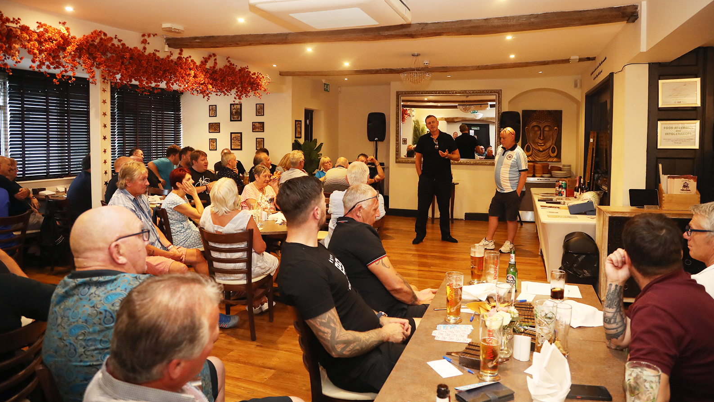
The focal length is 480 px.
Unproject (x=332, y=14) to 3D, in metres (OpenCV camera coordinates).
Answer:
(-0.24, -1.83, 4.73)

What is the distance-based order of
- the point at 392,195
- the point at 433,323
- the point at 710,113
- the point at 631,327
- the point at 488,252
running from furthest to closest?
the point at 392,195 > the point at 710,113 > the point at 488,252 > the point at 433,323 > the point at 631,327

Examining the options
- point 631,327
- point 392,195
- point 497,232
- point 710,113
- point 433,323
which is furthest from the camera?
point 392,195

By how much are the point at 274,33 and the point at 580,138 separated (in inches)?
250

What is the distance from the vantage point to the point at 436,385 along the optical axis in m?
1.61

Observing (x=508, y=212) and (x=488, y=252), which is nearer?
(x=488, y=252)

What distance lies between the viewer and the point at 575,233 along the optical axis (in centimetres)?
510

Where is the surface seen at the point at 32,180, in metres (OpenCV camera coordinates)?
(-5.41, -0.34, 8.04)

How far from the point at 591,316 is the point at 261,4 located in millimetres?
3784

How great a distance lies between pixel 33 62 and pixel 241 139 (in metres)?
5.37

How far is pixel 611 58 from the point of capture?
660 centimetres

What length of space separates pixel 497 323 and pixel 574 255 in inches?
146

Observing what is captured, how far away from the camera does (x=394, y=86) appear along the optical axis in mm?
11008

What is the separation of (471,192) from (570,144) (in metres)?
2.47

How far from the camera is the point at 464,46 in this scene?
729 cm

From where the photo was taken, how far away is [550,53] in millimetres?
7817

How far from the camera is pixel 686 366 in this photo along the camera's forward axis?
164cm

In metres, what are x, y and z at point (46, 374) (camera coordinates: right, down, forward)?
(-0.92, 0.52, 1.43)

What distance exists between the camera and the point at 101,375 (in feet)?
4.24

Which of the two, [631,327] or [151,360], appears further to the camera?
[631,327]

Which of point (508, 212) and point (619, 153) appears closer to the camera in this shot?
point (619, 153)

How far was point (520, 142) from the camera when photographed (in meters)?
10.9

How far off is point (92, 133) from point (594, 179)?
7762 mm
